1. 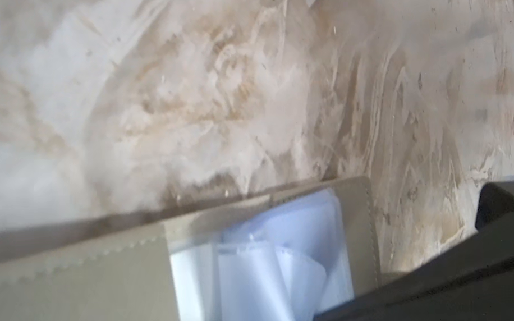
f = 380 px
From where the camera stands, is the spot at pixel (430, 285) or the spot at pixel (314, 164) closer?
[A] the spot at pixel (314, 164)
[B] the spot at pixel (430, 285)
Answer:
[B]
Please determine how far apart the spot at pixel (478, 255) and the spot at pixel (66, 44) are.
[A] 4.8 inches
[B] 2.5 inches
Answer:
[A]
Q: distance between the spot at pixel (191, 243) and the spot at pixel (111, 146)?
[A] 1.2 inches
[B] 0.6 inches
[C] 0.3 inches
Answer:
[A]
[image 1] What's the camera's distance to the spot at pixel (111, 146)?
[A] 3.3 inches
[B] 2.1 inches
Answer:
[A]
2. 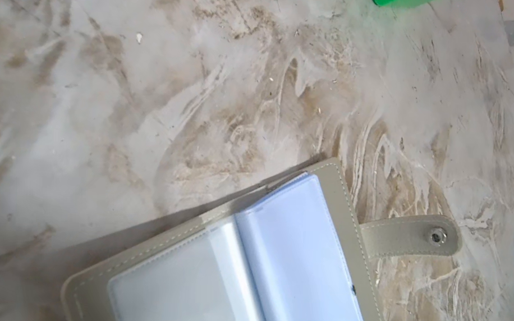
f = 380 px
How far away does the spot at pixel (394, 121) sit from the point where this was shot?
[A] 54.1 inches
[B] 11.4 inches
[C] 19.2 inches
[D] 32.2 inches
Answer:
[B]
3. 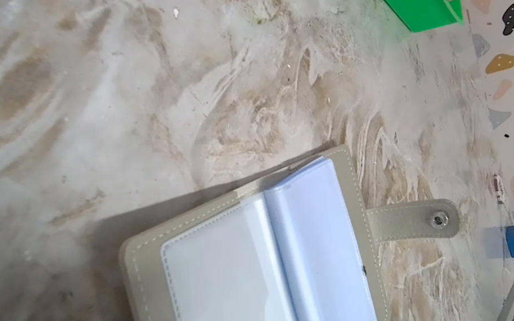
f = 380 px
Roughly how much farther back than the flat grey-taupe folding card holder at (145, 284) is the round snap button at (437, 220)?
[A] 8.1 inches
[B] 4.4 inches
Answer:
[B]
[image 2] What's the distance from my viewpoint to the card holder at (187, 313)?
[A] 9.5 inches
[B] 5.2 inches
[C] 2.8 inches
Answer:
[B]
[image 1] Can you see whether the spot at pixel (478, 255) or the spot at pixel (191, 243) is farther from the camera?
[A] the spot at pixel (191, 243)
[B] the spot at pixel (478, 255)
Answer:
[B]
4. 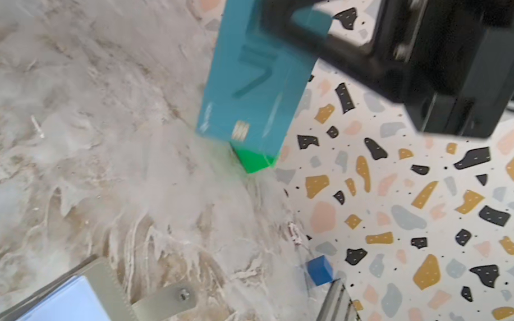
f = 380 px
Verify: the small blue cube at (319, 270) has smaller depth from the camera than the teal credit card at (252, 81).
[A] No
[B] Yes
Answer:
[A]
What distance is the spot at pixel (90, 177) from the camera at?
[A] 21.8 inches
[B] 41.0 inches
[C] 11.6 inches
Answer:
[C]
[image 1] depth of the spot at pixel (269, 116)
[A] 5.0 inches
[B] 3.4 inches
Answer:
[A]
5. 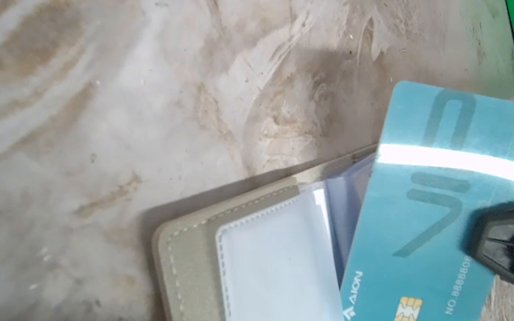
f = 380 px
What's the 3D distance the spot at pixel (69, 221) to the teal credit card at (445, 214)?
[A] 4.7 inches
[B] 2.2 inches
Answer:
[A]
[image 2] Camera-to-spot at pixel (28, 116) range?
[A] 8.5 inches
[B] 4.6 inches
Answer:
[B]
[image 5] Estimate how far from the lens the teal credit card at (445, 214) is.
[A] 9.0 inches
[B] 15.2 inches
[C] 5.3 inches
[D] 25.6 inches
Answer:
[C]
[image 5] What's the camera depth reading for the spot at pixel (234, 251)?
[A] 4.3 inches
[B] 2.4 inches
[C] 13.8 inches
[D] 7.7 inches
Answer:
[A]
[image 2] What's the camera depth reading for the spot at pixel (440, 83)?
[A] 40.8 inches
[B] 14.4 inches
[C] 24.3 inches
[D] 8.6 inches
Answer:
[B]
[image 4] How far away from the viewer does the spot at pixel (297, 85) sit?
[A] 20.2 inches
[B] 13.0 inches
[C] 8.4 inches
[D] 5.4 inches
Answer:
[C]
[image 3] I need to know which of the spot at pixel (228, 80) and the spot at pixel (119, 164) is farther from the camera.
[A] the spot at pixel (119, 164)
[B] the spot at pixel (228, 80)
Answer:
[B]
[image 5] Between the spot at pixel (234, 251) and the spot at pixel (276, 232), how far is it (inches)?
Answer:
0.7 inches
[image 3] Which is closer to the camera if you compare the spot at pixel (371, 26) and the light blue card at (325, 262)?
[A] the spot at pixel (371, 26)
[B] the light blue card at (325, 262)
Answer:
[B]
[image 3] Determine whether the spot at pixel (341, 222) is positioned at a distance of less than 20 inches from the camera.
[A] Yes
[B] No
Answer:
[A]
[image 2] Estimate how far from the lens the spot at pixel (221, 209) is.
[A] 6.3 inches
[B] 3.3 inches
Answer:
[A]
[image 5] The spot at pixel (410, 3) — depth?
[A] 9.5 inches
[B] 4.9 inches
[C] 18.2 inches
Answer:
[A]
